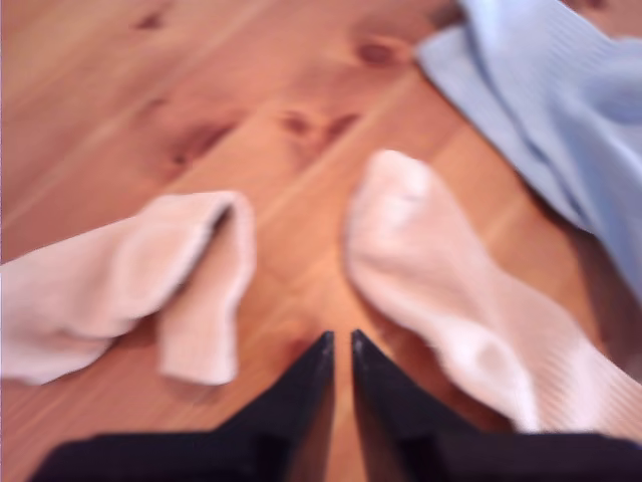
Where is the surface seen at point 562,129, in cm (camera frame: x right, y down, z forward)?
(12.5, -6.3, 24.3)

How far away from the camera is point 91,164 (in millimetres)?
249

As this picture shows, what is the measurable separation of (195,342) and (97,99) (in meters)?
0.167

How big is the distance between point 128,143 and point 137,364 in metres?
0.120

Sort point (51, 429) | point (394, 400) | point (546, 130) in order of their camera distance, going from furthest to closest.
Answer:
point (546, 130), point (51, 429), point (394, 400)

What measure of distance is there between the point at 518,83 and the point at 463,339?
0.152 metres

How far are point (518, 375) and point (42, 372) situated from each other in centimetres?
21.1

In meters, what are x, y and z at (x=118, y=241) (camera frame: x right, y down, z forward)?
(-0.083, -0.002, 0.180)

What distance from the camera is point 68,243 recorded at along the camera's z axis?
19.4 centimetres

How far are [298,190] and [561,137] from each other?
14.4 centimetres

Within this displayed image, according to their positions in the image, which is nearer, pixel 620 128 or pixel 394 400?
pixel 394 400

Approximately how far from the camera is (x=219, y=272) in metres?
0.184

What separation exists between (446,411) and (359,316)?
141 millimetres

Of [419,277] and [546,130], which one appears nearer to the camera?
[419,277]

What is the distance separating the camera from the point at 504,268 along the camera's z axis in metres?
0.236

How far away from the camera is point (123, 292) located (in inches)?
6.69

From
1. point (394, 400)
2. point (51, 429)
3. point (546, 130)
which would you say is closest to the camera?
point (394, 400)

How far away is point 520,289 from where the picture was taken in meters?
0.228

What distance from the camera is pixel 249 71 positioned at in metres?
0.268

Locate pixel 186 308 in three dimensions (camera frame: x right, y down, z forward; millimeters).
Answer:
(-58, 25, 185)

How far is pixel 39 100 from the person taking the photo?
0.259m

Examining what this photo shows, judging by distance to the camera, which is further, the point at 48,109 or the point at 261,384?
the point at 48,109

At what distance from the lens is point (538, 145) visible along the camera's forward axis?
24.8 centimetres
